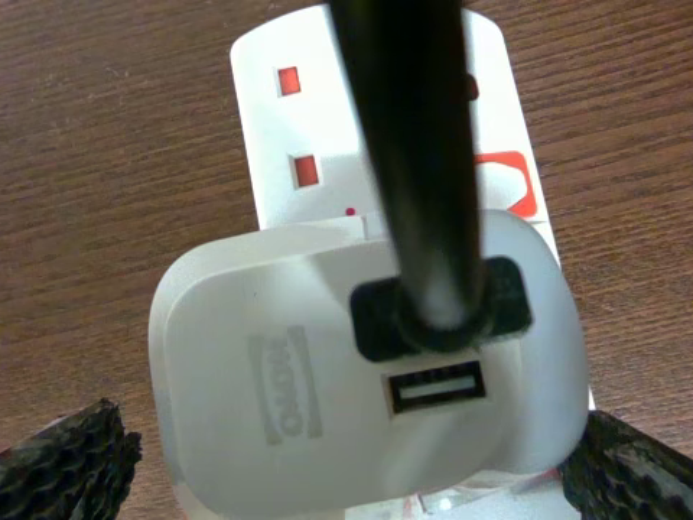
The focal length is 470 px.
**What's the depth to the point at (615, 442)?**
79mm

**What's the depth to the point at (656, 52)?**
131mm

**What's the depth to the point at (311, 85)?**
113mm

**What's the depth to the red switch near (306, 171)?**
110mm

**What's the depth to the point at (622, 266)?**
126mm

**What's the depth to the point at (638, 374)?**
123mm

